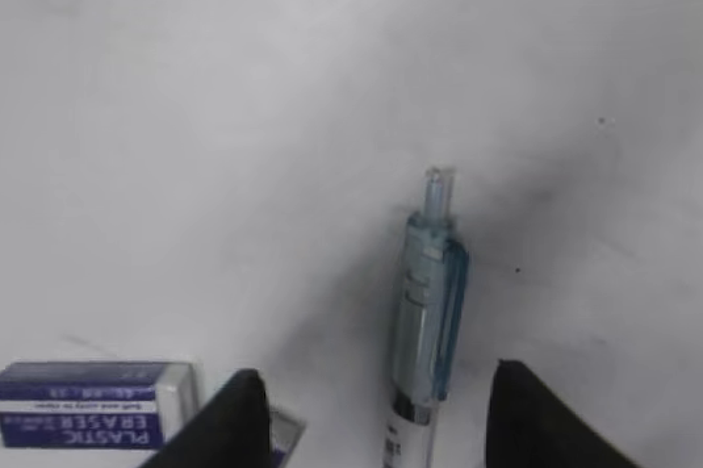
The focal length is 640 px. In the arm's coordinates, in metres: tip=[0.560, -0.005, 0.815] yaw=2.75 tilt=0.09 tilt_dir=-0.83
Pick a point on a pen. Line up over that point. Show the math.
Pen: at (417, 333)
Where the gripper would land: (390, 333)
Offset right in the image ~ 0.007 m
Offset up in the image ~ 0.002 m
Image right, in the arm's axes = (cos(yaw), sin(yaw)) = (cos(2.75), sin(2.75)) = (-0.924, 0.382)
Image up, in the arm's axes = (-sin(yaw), cos(yaw)) = (-0.382, -0.924)
Move = offset right * image right + offset up * image up = 0.007 * (-0.924, 0.382) + 0.002 * (-0.382, -0.924) = (-0.007, 0.001) m
Target = tip + move = (0.560, -0.005) + (-0.007, 0.001) = (0.553, -0.004) m
Distance to move = sqrt((-0.007)**2 + 0.001**2) = 0.007 m
Lined up before the move (within 0.02 m)? 0.007 < 0.02, so yes
